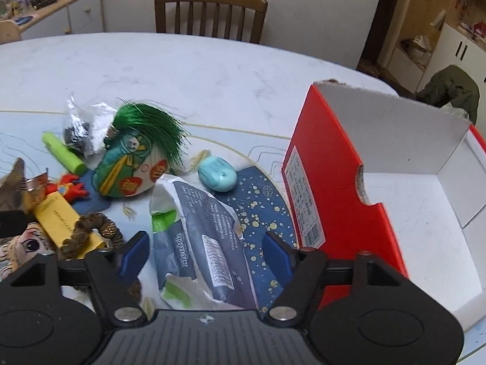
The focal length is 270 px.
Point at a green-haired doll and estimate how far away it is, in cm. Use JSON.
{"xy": [135, 157], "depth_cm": 21.0}
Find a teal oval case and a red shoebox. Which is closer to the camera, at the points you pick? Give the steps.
Teal oval case: pixel (217, 173), depth ≈ 24.3 cm
Red shoebox: pixel (325, 167), depth ≈ 18.1 cm
Comparison: 18.1 < 24.3
Answer: red shoebox
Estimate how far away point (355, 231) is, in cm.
13.8
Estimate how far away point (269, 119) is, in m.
0.334
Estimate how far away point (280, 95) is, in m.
0.379
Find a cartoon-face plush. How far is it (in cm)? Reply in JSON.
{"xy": [29, 245], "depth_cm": 16.7}
